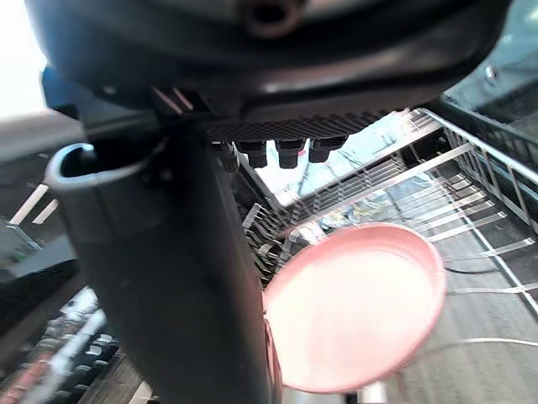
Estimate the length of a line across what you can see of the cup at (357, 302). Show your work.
Actual size: about 17.2 cm
Edge pixels: (338, 230), (378, 380)
Apparent size = sqrt((378 - 338)^2 + (380 - 230)^2) = 155 px
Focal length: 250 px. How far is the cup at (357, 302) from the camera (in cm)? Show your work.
Distance = focal length * actual size / apparent size = 250 * 17.2 / 155 = 27.7 cm
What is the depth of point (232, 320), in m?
0.06
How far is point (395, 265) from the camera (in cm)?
26.9
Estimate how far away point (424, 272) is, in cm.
23.7
